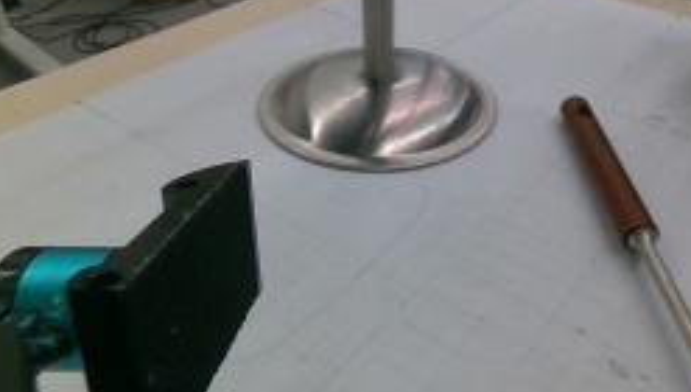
### Estimate how far from the lens the handle near x=611, y=169 is. Roughly is fine.
12 inches.

### For the log: distance between the handle near x=611, y=169 and the spot at x=479, y=113? Roughly is fine.
4 inches.

### When you look at this photo, can you tell me which of the two, the spot at x=18, y=177 or the spot at x=116, y=331, is positioned farther away from the camera that took it?
The spot at x=18, y=177.

### Check if the spot at x=278, y=323 is closer to camera than the spot at x=479, y=113. True or false?
True.

